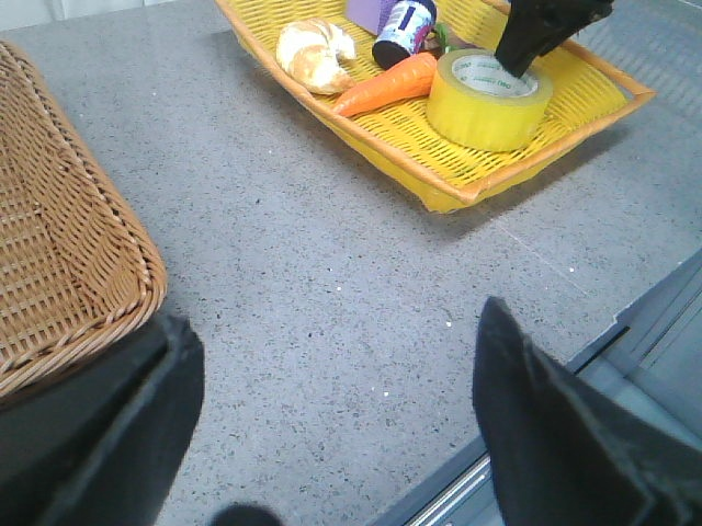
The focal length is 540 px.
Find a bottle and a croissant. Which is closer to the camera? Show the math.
Bottle: pixel (400, 19), depth ≈ 56.9 cm
Croissant: pixel (314, 56), depth ≈ 51.5 cm
Depths: 51.5 < 56.9
Answer: croissant
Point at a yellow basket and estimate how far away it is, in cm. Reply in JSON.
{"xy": [440, 186], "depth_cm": 38.6}
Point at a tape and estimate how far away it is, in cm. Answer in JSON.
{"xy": [490, 99], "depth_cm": 47.1}
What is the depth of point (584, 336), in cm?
37.2
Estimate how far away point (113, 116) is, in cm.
50.3
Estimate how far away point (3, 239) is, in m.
0.365
